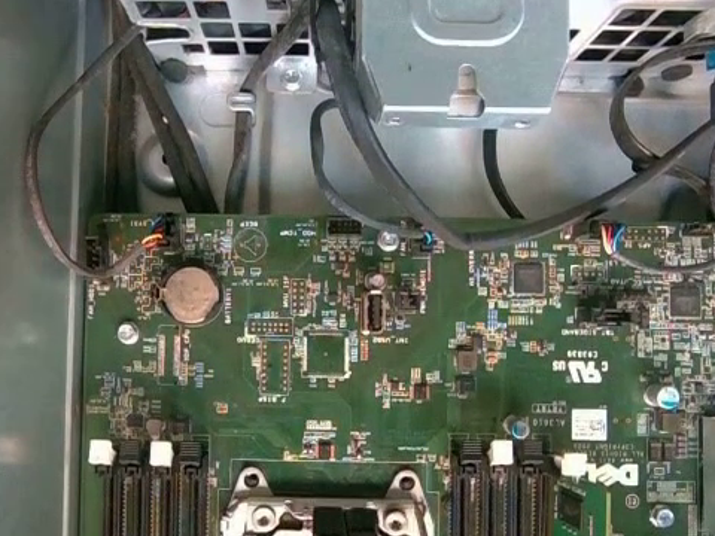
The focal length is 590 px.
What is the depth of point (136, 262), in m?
0.217
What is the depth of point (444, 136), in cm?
23.2
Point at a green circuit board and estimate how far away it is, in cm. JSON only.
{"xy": [347, 364], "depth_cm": 21.5}
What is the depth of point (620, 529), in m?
0.212
